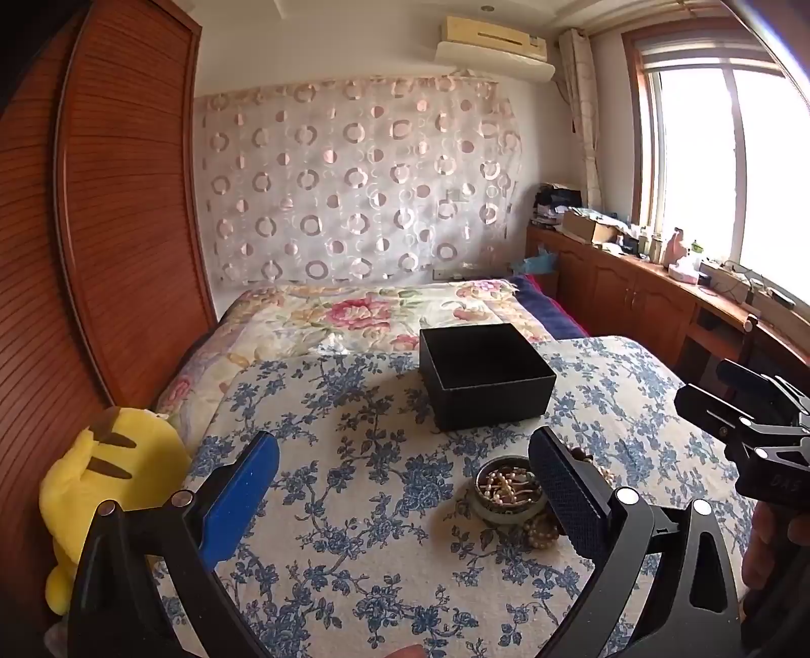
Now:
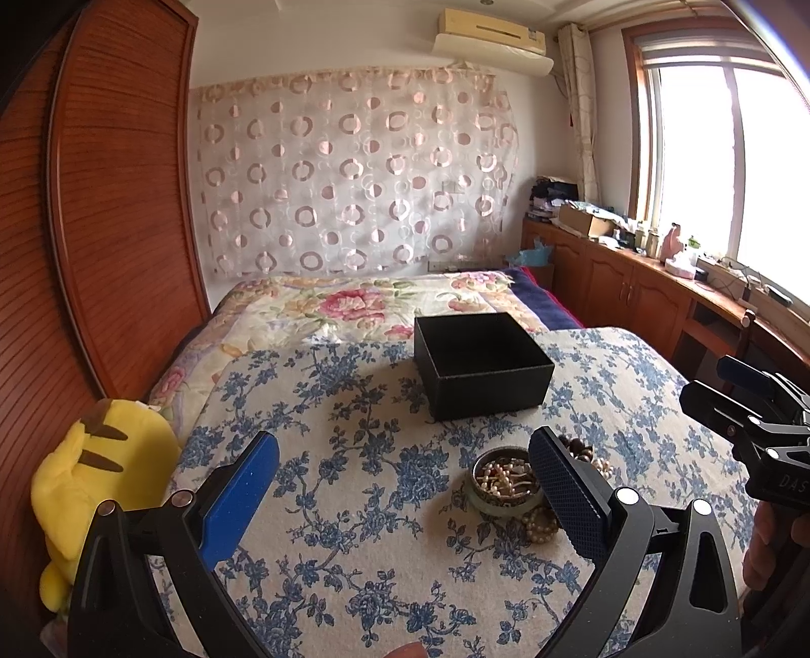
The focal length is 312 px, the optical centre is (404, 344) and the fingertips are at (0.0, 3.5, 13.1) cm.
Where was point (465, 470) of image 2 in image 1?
[468, 479]
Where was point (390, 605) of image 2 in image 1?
[396, 608]
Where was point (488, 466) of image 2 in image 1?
[491, 475]
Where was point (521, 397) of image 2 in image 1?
[524, 407]
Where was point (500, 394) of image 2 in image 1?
[503, 405]
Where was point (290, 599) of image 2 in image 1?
[299, 603]
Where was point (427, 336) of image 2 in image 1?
[431, 348]
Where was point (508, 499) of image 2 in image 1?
[510, 507]
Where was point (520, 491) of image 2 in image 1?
[522, 499]
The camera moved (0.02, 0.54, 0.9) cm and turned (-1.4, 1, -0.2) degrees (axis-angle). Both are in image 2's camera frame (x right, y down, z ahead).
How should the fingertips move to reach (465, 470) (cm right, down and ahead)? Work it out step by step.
Same point in image 1: (468, 479)
Lens distortion: small
Corrected for the turn = (468, 479) rotated by (1.4, -1, 0.2) degrees = (461, 470)
Parallax in x = 461 - 465 = -4 px, too small to triangulate
Depth by eye ≈ 25.7 cm
Right of the camera ≈ 5.4 cm
Down from the camera ≈ 11.2 cm
Offset = (right, down, depth) - fingertips = (5.4, 11.2, 25.7) - (0.0, 3.5, 13.1) = (5.4, 7.7, 12.6) cm
Between the fingers? no
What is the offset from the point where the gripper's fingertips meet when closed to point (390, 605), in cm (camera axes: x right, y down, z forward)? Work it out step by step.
Same point in image 1: (396, 608)
Lens distortion: too large to triangulate
Depth by eye ≈ 15.4 cm
Right of the camera ≈ -0.9 cm
Down from the camera ≈ 17.4 cm
Offset = (right, down, depth) - fingertips = (-0.9, 17.4, 15.4) - (0.0, 3.5, 13.1) = (-0.9, 13.9, 2.3) cm
Between the fingers? no
